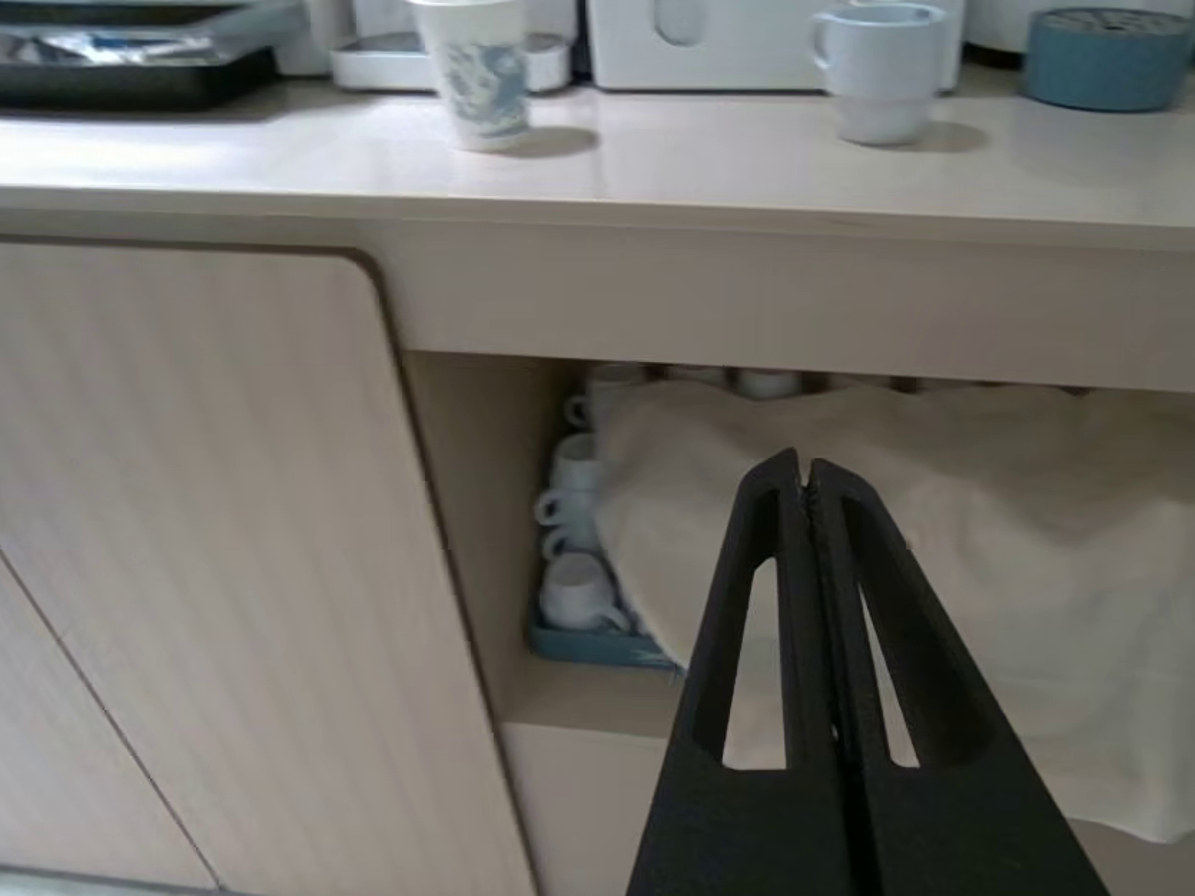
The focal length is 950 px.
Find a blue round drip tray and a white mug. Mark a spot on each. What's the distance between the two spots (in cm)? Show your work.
Blue round drip tray: at (1101, 56), depth: about 67.0 cm
White mug: at (872, 73), depth: about 59.3 cm
Offset in the image plane: about 18.2 cm
Depth offset = 67.0 - 59.3 = 7.7 cm
Total distance = sqrt(offset in the image plane^2 + depth offset^2) = sqrt(18.2^2 + 7.7^2) = 19.8 cm
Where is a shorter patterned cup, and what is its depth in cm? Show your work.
Location: (477, 73)
Opposite edges: (434, 76), (527, 73)
Size in pixels = sqrt((527 - 434)^2 + (76 - 73)^2) = 93 px
Actual size: about 5.8 cm
Distance from the camera = focal length * actual size / size in pixels = 950 * 5.8 / 93 = 59.2 cm
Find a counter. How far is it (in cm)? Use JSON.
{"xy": [723, 172], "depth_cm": 58.4}
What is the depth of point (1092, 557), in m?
0.78
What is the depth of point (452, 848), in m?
0.99
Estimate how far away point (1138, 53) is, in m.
0.67
